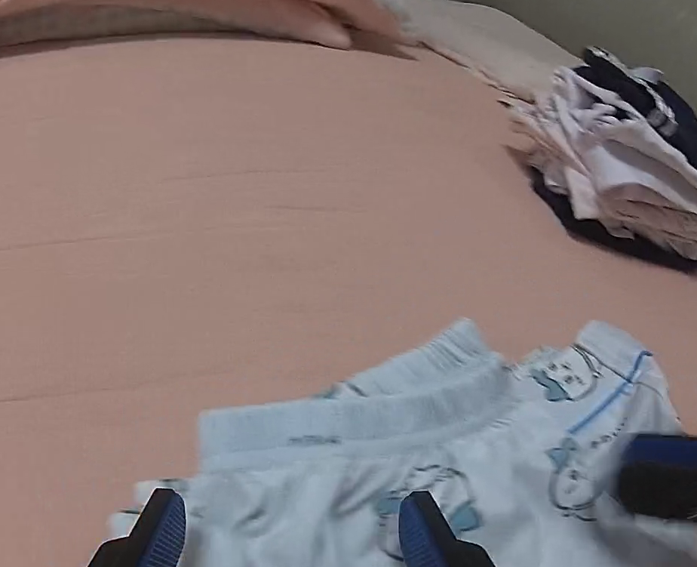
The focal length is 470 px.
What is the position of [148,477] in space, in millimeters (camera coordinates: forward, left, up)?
(157, 77, -74)

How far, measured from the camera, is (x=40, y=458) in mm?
149

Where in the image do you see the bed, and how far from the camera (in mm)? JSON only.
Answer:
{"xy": [69, 224], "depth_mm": 254}

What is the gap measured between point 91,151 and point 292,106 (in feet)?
0.652

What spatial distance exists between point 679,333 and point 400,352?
288 mm

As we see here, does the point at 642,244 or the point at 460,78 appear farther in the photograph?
the point at 460,78

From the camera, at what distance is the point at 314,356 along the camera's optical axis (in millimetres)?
222

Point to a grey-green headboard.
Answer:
(673,13)

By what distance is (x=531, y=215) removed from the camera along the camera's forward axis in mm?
392

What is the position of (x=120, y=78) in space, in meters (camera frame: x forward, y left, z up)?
(0.445, 0.241, 0.243)

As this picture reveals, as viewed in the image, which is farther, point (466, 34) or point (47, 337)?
point (466, 34)

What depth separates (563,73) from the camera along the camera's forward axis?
0.428m

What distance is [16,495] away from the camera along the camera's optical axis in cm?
13.4

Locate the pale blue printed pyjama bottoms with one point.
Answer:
[295, 540]

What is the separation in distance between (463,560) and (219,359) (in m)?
0.153

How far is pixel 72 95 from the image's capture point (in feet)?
1.317

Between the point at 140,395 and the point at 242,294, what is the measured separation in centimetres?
7.9

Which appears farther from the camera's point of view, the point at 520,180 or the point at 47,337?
the point at 520,180

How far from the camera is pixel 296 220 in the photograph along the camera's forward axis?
11.75 inches

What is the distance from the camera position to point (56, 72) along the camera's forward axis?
1.488 ft
